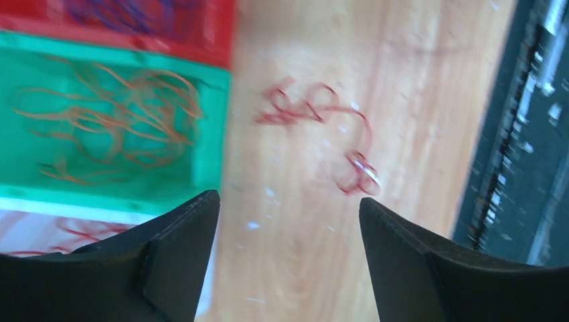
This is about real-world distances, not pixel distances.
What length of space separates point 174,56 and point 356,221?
0.240 m

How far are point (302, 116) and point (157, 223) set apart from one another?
0.216 metres

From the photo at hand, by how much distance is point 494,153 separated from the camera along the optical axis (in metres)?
0.314

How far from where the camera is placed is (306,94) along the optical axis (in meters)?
0.290

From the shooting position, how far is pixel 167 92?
0.270 meters

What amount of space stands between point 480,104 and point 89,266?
0.350 meters

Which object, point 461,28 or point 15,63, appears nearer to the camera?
point 15,63

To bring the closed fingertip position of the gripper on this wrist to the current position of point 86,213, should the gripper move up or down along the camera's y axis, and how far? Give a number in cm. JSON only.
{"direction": "down", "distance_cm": 2.1}

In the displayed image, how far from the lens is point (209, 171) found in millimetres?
261

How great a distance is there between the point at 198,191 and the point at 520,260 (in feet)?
1.228

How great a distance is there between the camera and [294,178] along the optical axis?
0.308 m

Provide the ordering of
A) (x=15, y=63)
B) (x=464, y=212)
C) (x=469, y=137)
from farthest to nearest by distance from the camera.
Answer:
(x=464, y=212), (x=469, y=137), (x=15, y=63)

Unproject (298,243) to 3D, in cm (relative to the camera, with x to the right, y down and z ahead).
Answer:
(1.0, 8.9, 32.4)

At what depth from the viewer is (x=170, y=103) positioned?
27.5 centimetres

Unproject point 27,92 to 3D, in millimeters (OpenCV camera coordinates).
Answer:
(-217, -59, 237)

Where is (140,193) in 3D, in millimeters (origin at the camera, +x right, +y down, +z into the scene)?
(-124, 25, 239)

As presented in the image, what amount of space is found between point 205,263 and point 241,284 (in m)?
0.222

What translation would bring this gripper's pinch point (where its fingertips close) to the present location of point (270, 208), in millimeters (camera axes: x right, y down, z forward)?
(-20, 29, 165)

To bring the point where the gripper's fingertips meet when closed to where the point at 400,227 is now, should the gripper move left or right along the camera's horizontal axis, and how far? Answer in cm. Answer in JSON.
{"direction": "right", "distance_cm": 3.9}

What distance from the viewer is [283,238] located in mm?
322

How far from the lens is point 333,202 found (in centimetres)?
31.6

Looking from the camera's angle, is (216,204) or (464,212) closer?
(216,204)

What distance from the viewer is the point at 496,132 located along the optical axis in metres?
0.310

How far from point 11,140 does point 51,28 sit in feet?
0.334

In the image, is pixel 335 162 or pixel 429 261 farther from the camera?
pixel 335 162

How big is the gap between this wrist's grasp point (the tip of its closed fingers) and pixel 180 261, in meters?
0.063

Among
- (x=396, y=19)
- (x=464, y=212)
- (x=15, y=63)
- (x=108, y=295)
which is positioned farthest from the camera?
(x=464, y=212)
